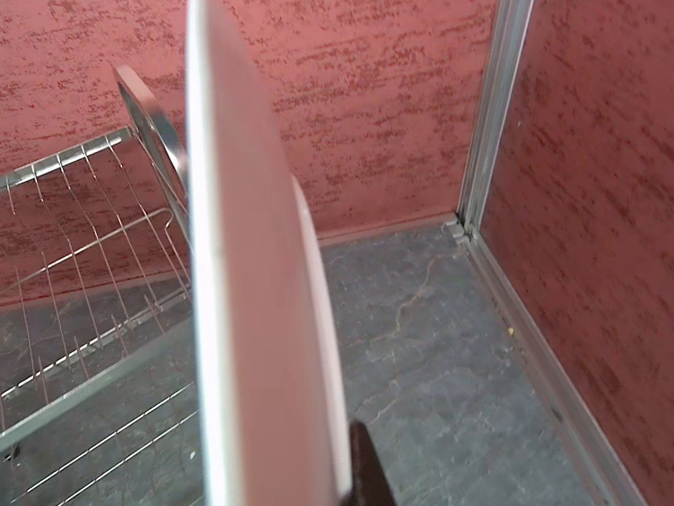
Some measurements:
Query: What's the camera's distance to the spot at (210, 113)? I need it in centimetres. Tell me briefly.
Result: About 6.3 centimeters.
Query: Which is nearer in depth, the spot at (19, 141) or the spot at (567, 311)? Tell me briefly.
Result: The spot at (19, 141), I think.
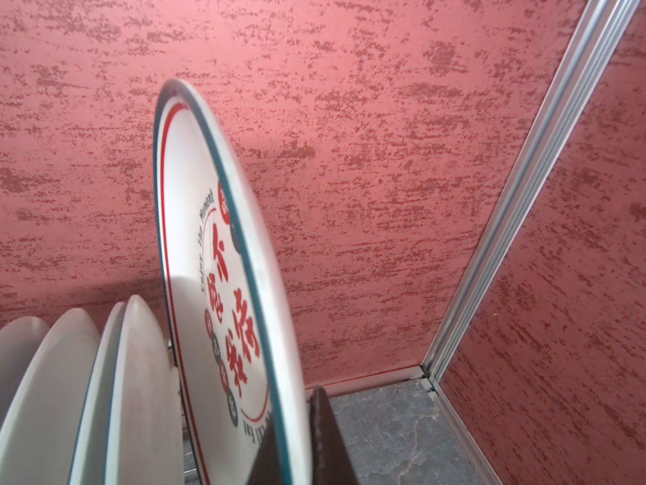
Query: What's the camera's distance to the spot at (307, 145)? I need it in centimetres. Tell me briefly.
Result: About 35.0 centimeters.
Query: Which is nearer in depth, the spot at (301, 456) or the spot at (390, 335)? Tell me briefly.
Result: The spot at (301, 456), I think.
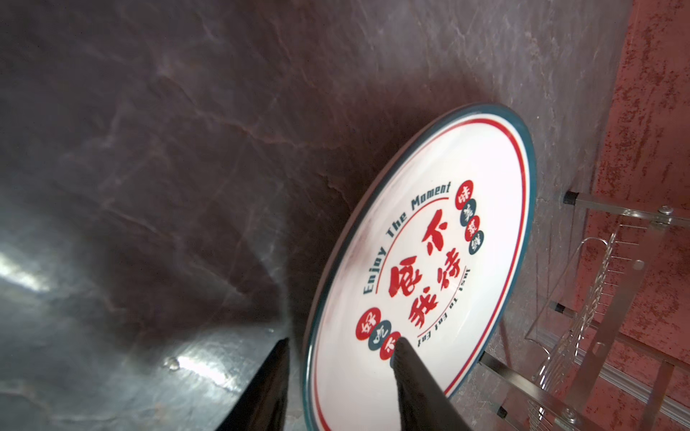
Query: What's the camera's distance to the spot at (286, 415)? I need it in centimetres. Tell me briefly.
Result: About 12.4 centimeters.
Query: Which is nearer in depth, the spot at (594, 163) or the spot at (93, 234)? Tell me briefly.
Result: The spot at (93, 234), I think.
